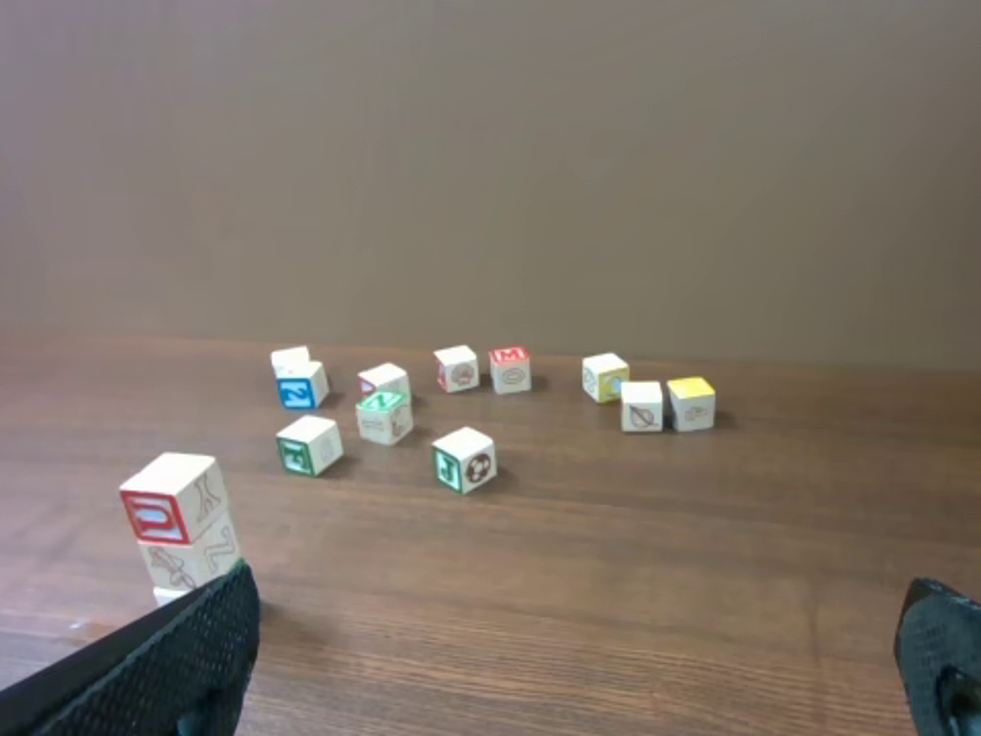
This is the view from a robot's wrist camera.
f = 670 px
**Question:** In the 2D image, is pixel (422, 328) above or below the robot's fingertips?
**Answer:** above

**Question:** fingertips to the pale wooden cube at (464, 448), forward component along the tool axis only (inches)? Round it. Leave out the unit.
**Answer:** 12

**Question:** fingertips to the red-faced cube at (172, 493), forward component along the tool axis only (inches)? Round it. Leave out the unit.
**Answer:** 7

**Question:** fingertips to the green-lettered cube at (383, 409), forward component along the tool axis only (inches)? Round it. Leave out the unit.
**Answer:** 14

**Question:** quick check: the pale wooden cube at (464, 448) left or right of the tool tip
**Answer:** left

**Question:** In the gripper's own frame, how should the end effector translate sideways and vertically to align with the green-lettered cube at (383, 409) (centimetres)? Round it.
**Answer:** left by 15, down by 16

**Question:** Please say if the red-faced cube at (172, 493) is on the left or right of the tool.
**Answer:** left

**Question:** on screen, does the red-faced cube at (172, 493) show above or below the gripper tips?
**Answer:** above

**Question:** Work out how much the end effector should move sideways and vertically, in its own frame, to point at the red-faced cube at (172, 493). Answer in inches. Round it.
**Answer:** left by 7, down by 4

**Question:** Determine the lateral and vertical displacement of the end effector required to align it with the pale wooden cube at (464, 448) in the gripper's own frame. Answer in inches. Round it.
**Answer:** left by 3, down by 6

